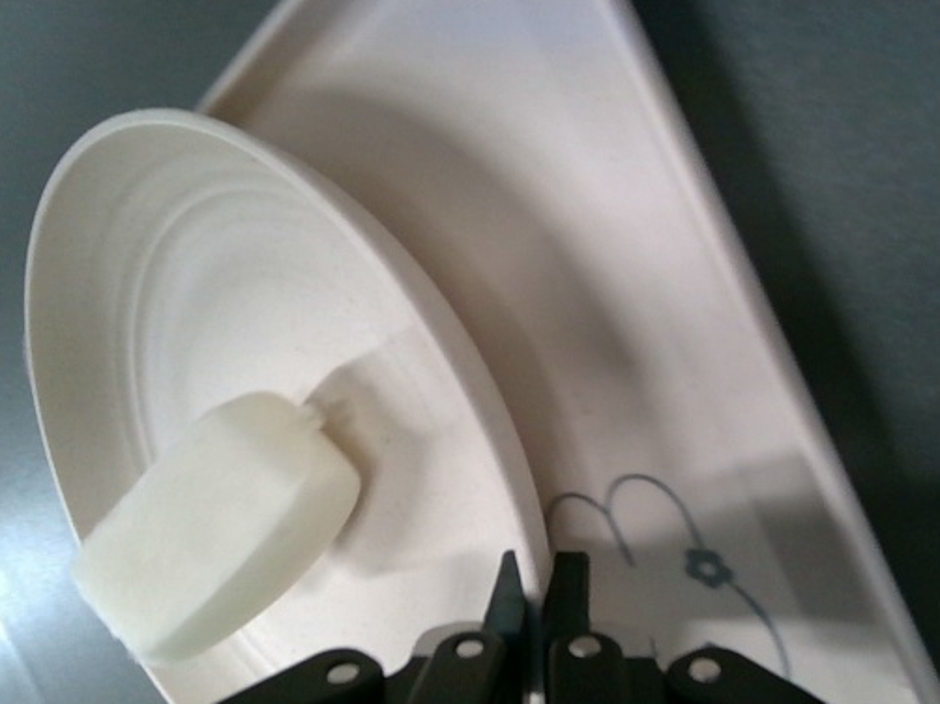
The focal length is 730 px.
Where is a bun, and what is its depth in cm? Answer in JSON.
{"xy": [220, 525], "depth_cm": 17.7}
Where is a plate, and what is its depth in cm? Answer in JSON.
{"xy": [182, 255], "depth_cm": 20.0}
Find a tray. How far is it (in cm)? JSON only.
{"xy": [592, 272], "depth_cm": 14.2}
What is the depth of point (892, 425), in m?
0.122
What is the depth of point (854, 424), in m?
0.125
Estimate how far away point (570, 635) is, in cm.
12.5
